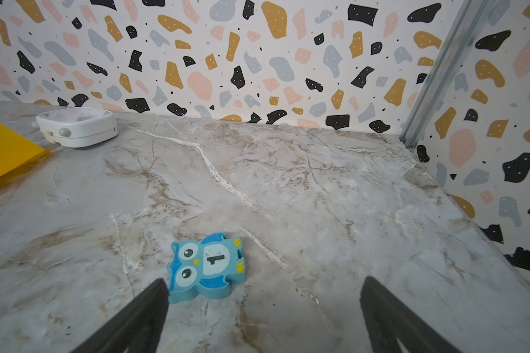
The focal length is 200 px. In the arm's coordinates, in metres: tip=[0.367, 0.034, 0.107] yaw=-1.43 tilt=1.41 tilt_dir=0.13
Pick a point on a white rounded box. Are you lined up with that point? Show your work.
White rounded box: pixel (79, 126)
Where the gripper would land, going straight down: below the image
Error right in the image: about -0.289 m
Error up in the image: about 0.254 m
Image right, in the arm's axes = (cos(yaw), sin(yaw)) = (cos(-1.43), sin(-1.43)) = (0.140, -0.990)
Image up, in the arm's axes = (-sin(yaw), cos(yaw)) = (0.990, 0.140)
Move = error right * image right + error up * image up = -0.289 * (0.140, -0.990) + 0.254 * (0.990, 0.140) = (0.211, 0.322) m
New position = tip + move = (0.367, 0.034) + (0.211, 0.322) = (0.578, 0.356) m
Distance to move = sqrt(0.211^2 + 0.322^2) = 0.385 m
Lined up (within 0.02 m)? 0.385 >= 0.02, so no
